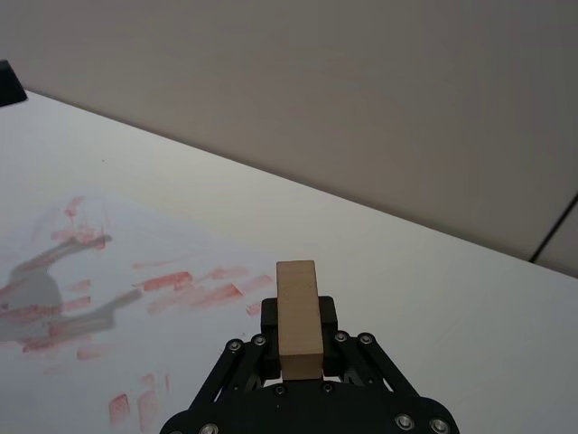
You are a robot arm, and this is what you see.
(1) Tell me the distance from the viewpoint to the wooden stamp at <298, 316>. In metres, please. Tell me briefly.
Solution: Estimated at 0.145 m.
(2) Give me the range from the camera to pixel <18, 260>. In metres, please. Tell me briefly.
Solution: About 0.330 m from the camera.
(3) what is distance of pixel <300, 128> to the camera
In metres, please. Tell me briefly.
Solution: 0.432 m.
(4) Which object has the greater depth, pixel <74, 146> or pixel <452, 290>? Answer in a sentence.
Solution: Pixel <74, 146> is further away.
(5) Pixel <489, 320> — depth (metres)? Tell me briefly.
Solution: Roughly 0.316 m from the viewpoint.
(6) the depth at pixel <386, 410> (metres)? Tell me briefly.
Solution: Approximately 0.101 m.
